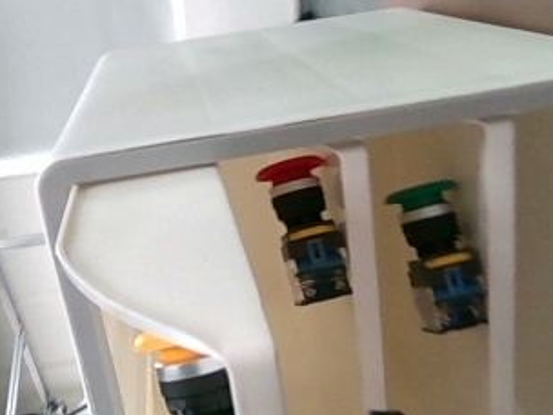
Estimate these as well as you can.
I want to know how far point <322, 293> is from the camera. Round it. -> Estimated at 0.38 metres.
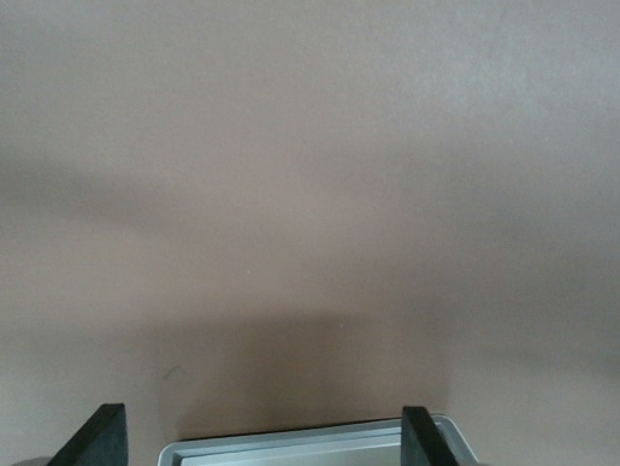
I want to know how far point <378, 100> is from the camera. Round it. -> Estimated at 0.35 metres.
